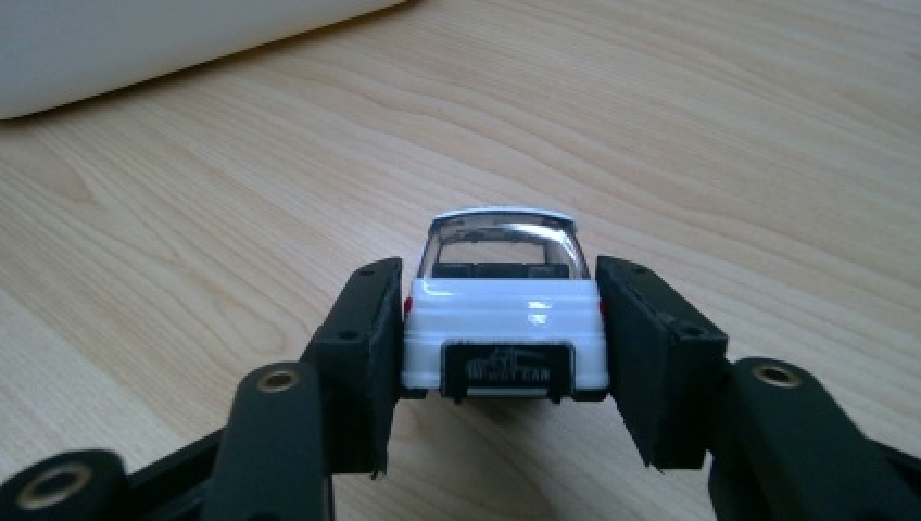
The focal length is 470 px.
Does the small white toy car seen at <502, 337> measure less than 3 inches from side to side?

yep

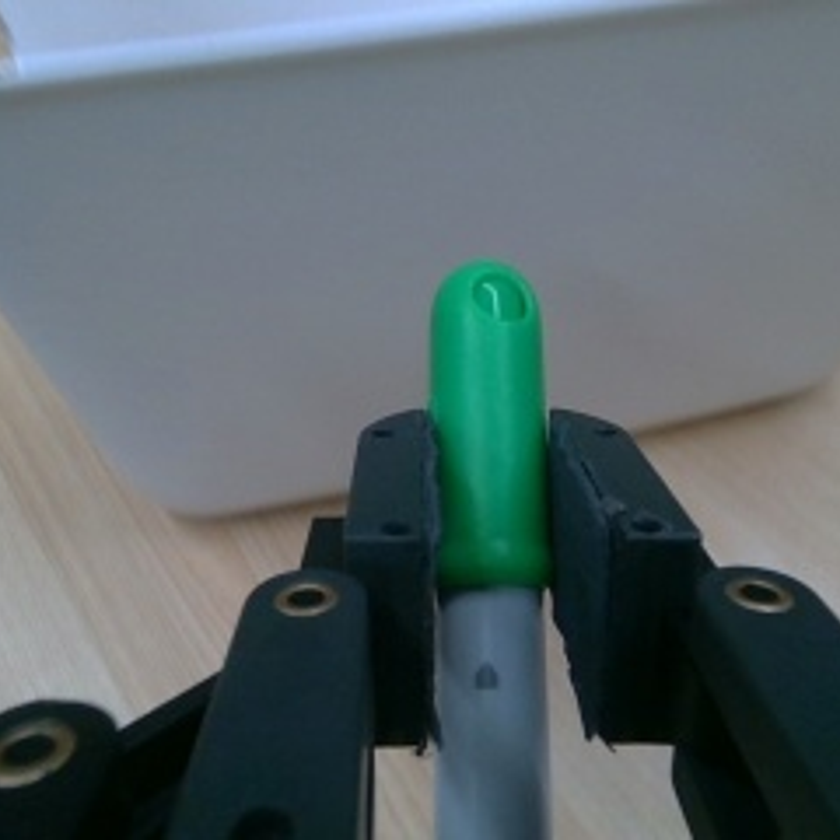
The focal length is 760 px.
Does the green-capped marker seen at <484, 407> measure less than 1 inch from side to side?

yep

